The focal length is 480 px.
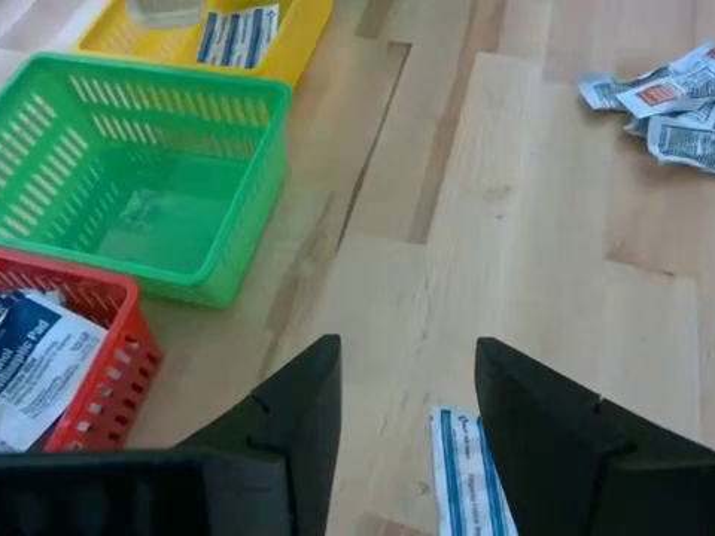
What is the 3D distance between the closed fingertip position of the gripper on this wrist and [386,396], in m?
0.11

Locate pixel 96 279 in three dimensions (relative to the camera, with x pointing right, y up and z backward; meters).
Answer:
(-0.101, -0.004, -0.188)

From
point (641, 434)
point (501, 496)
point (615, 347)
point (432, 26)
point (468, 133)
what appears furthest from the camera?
point (432, 26)

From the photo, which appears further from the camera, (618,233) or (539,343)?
(618,233)

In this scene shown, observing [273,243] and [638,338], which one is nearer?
[638,338]

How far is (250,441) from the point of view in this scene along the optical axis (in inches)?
2.40

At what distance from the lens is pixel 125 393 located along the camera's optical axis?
0.20 m

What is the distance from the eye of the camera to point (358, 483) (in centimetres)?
19.8

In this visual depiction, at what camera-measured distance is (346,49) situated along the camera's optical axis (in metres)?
0.33

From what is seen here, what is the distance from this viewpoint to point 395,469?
7.83 inches

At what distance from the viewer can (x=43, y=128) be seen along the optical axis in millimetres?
268

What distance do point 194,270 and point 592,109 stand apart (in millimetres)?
246

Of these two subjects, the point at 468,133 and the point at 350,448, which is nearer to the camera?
the point at 350,448

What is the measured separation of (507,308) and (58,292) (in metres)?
0.20

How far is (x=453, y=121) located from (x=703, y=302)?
0.16 m

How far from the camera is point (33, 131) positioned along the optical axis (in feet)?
0.86

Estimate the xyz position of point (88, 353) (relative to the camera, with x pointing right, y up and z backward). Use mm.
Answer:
(-104, -33, -187)

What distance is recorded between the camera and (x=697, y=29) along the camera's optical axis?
31.0cm

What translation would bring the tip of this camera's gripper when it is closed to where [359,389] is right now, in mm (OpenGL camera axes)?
(-11, -34, -107)

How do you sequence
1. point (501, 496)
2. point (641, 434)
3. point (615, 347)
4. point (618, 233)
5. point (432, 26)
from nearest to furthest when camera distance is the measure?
point (641, 434) → point (501, 496) → point (615, 347) → point (618, 233) → point (432, 26)

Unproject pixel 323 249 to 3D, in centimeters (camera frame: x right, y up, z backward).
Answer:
(-1.7, 1.0, -25.4)

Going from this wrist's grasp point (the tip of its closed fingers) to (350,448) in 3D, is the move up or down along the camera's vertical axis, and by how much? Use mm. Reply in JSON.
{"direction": "down", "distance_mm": 57}

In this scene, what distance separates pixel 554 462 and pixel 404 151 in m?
0.23

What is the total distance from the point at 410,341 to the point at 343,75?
0.617ft

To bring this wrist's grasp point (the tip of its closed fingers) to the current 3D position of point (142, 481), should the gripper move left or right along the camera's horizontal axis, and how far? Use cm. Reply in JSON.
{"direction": "left", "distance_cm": 2.8}

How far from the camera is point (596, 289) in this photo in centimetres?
22.9

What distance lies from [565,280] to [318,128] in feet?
0.55
